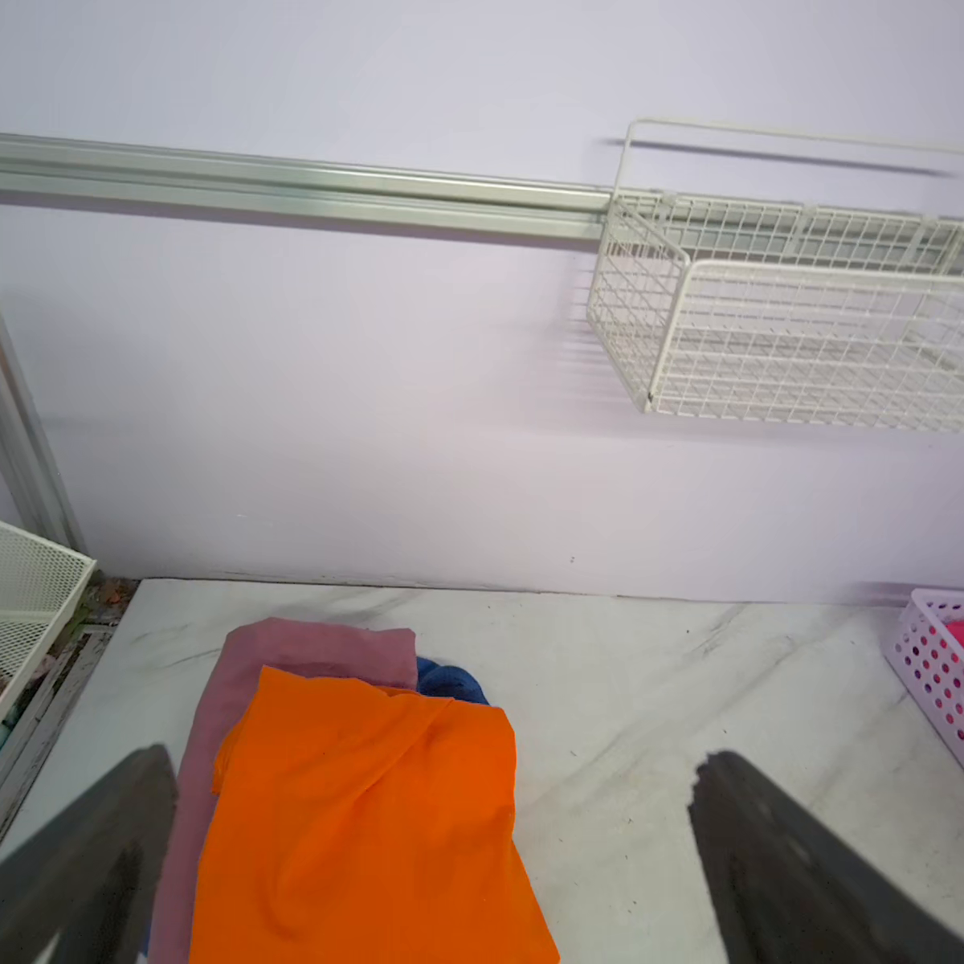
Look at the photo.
1. How far forward, along the gripper's axis, is the orange t-shirt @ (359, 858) from the tips of the jaws? Report lengths in cm. Number only.
13.3
2. How far left or right of the fingertips is the orange t-shirt? Report lengths in cm.
5.0 left
3. Vertically, in the tool's frame, how far is it from the tool tip's line to the orange t-shirt? Report lengths in cm.
25.5 down
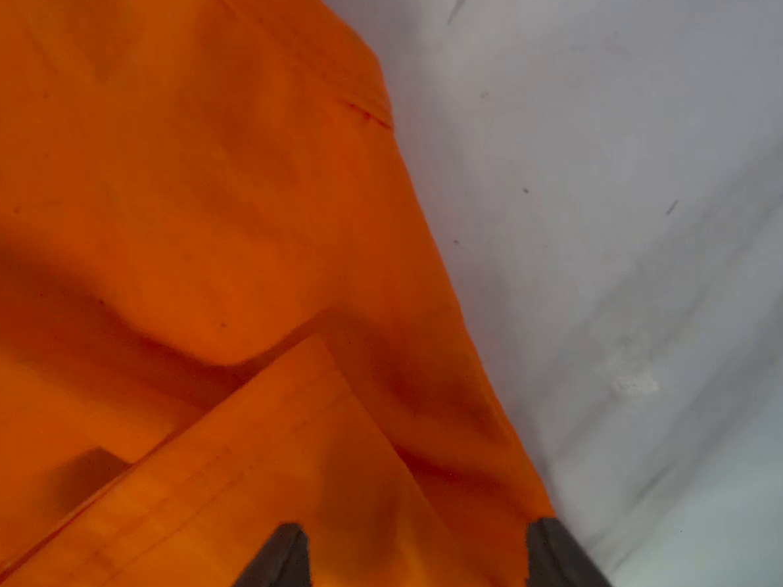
4. How far forward, along the gripper's axis, is the orange cloth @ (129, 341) from the tips of the jaws? Report lengths in cm. Number only.
4.6
5. How far left or right of the fingertips is the orange cloth? Report lengths in cm.
8.3 left
6. Vertically, in the tool's frame, how far is it from the tool tip's line to the orange cloth? Report lengths in cm.
1.9 up
